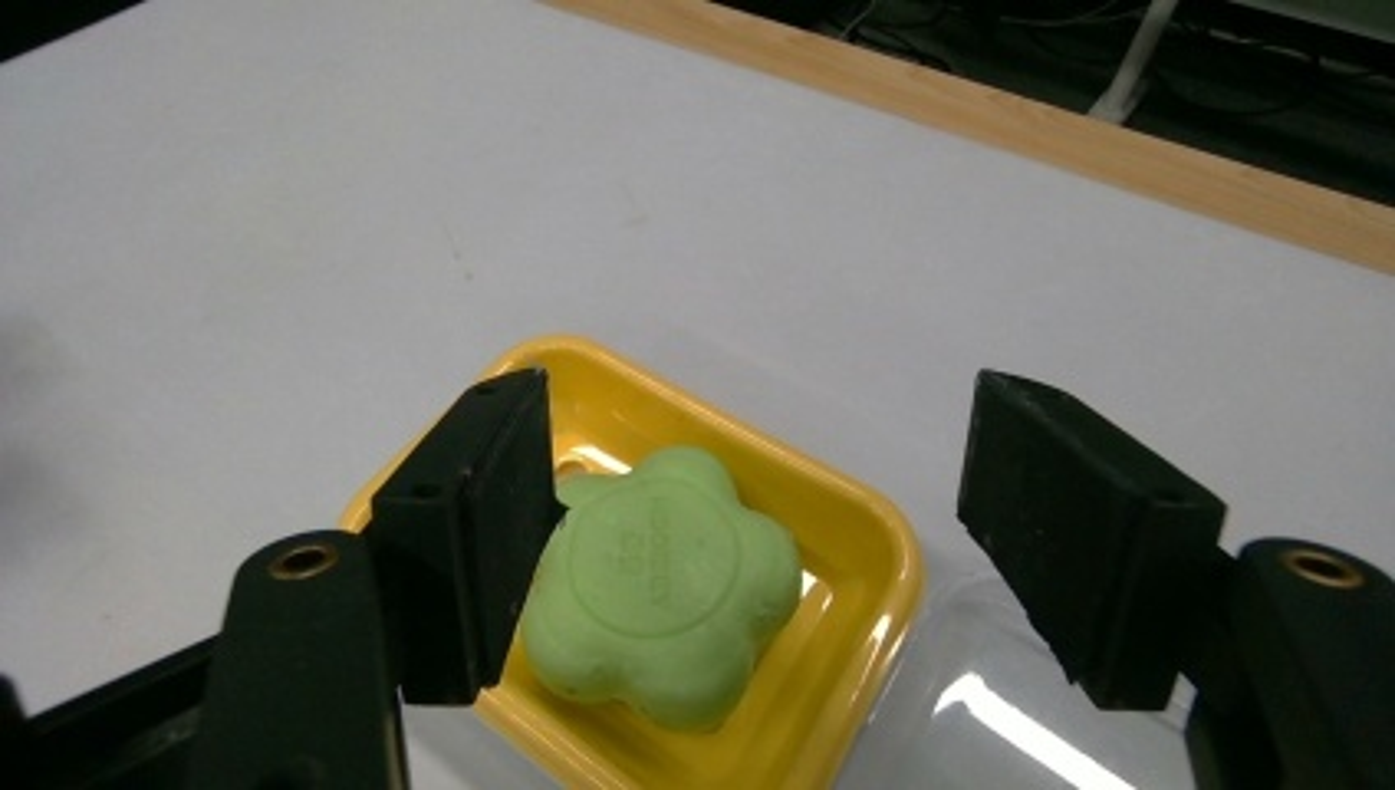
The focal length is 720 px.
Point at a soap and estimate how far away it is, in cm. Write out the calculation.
Location: (659, 584)
Edge pixels: (632, 708), (703, 451)
Size in the image = √((703 − 632)² + (708 − 451)²) = 267 px
Actual size ≈ 6.0 cm
Depth = focal length × actual size / size in the image = 720 × 6.0 / 267 = 16.2 cm
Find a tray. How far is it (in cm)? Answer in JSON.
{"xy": [873, 557], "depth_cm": 17.5}
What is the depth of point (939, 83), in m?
0.367
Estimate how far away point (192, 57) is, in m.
0.371
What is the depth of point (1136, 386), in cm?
23.6
